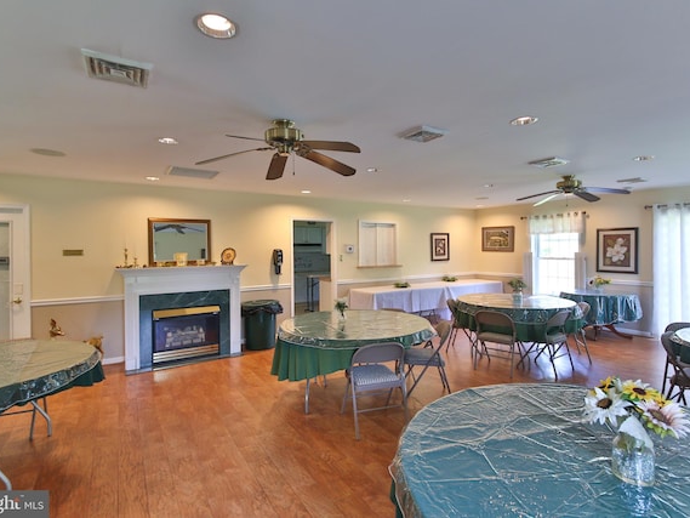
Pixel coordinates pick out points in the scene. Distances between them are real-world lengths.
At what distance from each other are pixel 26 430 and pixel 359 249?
17.1 ft

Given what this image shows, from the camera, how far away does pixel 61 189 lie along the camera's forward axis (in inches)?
184

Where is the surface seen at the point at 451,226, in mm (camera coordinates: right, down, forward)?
(2410, -736, 8418)

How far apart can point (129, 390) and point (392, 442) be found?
2928 millimetres

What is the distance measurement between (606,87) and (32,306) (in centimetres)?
598

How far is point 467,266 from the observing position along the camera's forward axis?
8.78 meters

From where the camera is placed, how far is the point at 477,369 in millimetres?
4555

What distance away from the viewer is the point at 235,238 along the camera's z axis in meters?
5.80

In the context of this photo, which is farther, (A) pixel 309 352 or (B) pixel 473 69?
(A) pixel 309 352

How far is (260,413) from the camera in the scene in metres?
3.41

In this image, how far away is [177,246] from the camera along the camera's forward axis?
17.6ft

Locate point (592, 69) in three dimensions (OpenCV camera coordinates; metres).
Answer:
(1.27, -0.97, 1.90)

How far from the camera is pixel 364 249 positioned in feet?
23.8

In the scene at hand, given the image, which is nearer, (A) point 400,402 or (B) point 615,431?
(B) point 615,431

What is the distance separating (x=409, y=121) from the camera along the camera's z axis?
268 centimetres

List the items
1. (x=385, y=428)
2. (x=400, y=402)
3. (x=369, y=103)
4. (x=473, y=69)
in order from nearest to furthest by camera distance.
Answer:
1. (x=473, y=69)
2. (x=369, y=103)
3. (x=385, y=428)
4. (x=400, y=402)

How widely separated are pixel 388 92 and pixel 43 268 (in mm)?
4719

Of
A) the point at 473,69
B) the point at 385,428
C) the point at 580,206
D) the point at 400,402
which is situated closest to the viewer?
the point at 473,69

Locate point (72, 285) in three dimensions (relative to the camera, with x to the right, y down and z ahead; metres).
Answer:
(-3.41, 0.33, 4.78)

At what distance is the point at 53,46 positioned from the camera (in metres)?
1.69

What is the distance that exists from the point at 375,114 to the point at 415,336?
180 centimetres

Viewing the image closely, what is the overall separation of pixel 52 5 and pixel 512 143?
3.13m

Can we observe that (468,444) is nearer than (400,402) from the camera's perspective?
Yes
